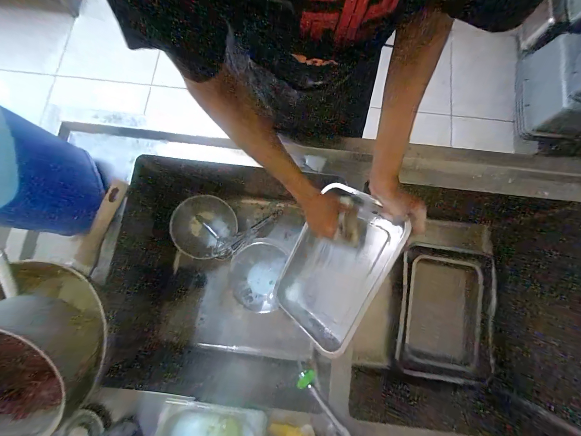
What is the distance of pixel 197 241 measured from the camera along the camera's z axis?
853 mm

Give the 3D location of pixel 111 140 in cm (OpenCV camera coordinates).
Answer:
(-43.3, -18.9, 63.3)

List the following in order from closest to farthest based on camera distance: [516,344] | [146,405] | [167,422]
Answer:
[167,422], [146,405], [516,344]

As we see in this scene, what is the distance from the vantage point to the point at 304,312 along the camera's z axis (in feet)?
1.921

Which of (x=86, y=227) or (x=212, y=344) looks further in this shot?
(x=212, y=344)

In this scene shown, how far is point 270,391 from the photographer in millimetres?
755

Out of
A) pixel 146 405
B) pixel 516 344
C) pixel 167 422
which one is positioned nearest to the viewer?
pixel 167 422

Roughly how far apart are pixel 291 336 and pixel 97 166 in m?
0.719

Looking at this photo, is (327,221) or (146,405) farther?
(146,405)

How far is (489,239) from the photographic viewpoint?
0.835 meters

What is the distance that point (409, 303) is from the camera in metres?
0.795

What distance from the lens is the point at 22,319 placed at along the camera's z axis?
1.574ft

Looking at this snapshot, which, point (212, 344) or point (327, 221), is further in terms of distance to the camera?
point (212, 344)

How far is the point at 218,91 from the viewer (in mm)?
402

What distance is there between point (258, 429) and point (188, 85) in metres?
0.547

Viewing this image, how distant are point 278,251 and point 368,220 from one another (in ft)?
1.187

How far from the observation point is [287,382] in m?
0.767

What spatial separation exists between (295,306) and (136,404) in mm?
394

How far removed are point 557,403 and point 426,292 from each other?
39.3cm

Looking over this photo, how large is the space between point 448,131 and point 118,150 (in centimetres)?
166.4

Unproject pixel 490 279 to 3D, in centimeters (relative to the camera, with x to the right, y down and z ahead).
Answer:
(61.9, 19.1, 80.8)

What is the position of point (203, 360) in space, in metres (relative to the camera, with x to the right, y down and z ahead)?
(-0.261, 0.427, 0.785)

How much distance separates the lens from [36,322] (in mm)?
496
